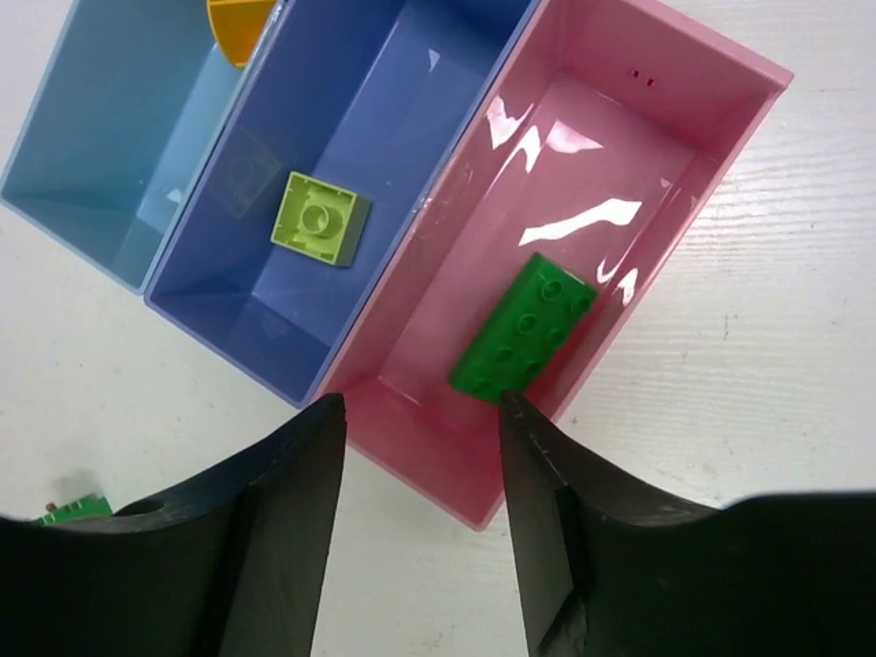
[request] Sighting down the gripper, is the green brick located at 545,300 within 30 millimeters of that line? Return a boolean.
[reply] False
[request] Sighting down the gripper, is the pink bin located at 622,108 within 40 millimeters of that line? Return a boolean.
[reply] False
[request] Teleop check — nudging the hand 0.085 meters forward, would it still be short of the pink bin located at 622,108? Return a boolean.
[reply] True
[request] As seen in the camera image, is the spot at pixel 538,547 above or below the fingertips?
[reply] Below
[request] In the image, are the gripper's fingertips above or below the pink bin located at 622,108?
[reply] Below
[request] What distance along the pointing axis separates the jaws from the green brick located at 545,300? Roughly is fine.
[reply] Approx. 6 centimeters
